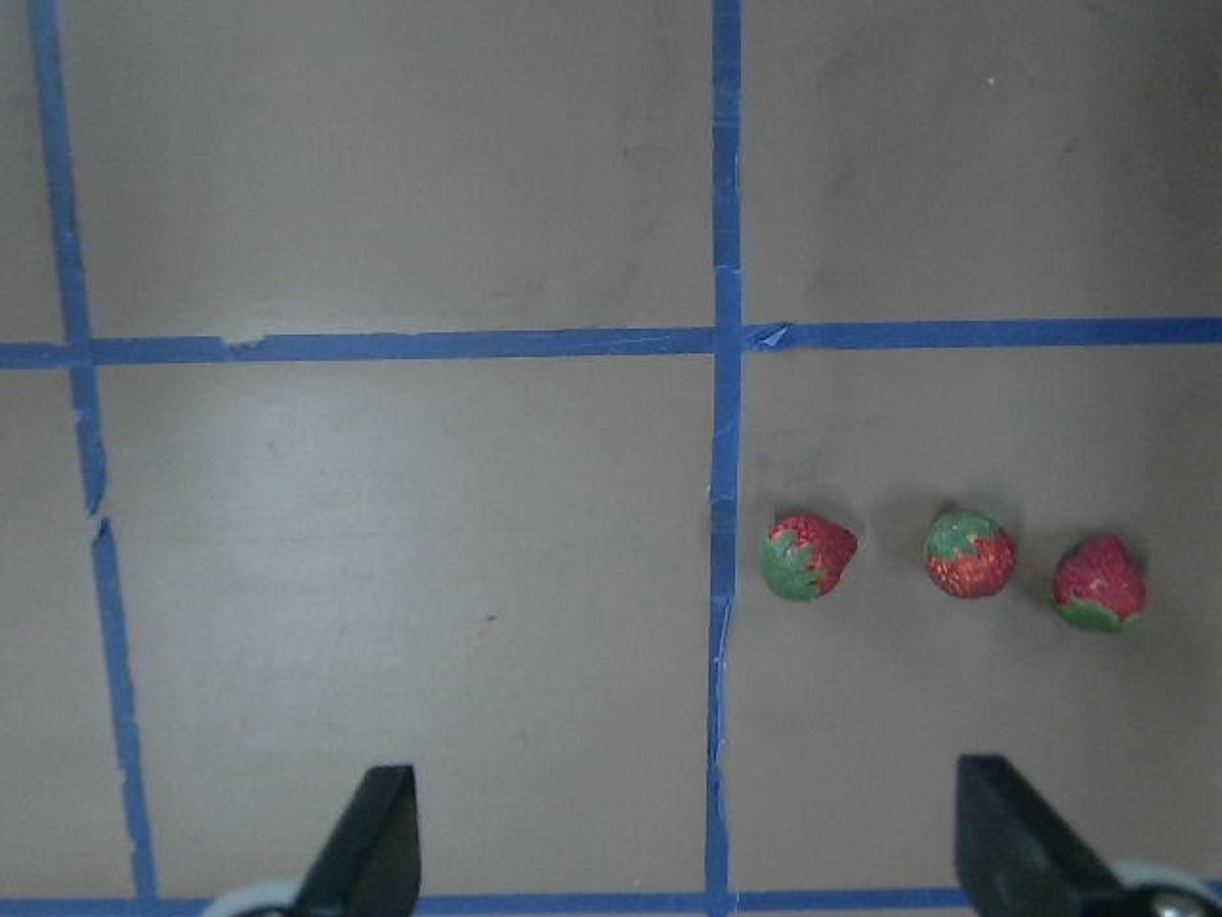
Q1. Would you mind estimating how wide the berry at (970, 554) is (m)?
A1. 0.032 m, roughly.

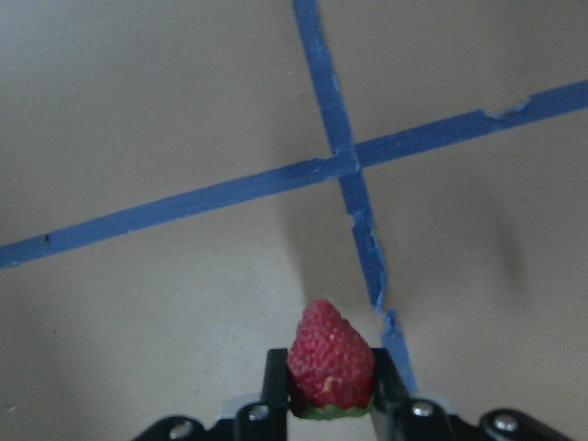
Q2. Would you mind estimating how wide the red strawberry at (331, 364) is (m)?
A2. 0.029 m, roughly.

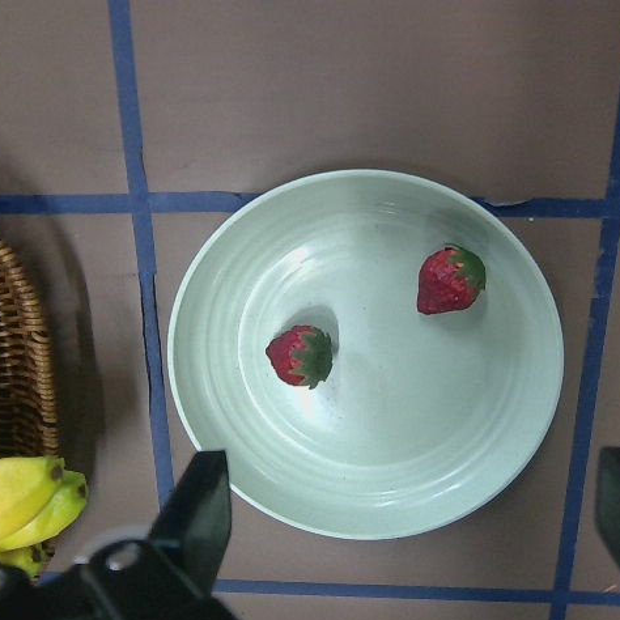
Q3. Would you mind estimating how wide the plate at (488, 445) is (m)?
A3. 0.196 m, roughly.

